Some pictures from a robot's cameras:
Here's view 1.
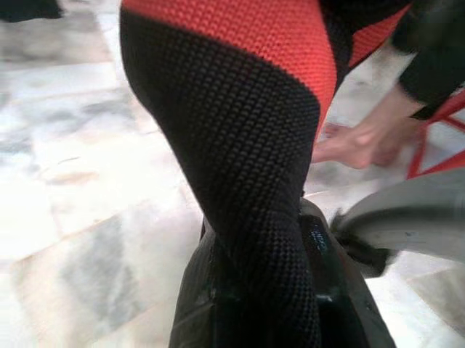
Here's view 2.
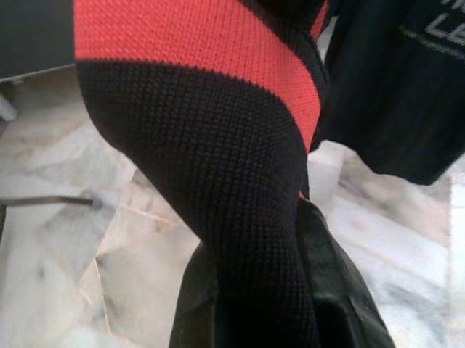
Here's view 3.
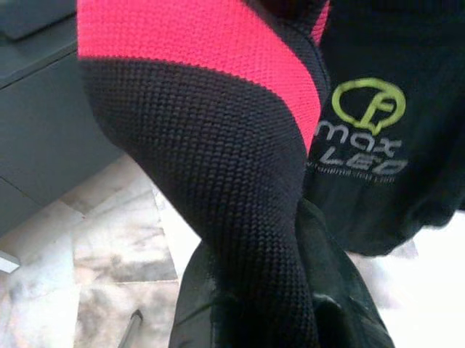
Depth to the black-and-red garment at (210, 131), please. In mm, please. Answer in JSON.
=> {"value_mm": 55}
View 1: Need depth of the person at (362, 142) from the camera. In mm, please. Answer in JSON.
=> {"value_mm": 759}
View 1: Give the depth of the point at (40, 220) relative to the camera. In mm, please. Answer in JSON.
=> {"value_mm": 741}
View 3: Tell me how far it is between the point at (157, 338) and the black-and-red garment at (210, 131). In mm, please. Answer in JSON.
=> {"value_mm": 827}
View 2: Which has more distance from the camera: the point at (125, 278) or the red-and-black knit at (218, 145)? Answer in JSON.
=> {"value": "point at (125, 278)"}
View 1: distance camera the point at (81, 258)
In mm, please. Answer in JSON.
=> {"value_mm": 725}
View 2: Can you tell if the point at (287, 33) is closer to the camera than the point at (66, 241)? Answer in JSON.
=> {"value": true}
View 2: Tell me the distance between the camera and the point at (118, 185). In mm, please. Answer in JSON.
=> {"value_mm": 918}
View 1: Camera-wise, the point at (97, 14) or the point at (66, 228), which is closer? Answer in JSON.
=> {"value": "point at (66, 228)"}
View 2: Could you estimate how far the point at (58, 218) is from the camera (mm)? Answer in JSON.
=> {"value_mm": 861}
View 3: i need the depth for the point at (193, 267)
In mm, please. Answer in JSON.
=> {"value_mm": 73}
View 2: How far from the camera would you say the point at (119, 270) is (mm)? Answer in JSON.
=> {"value_mm": 769}
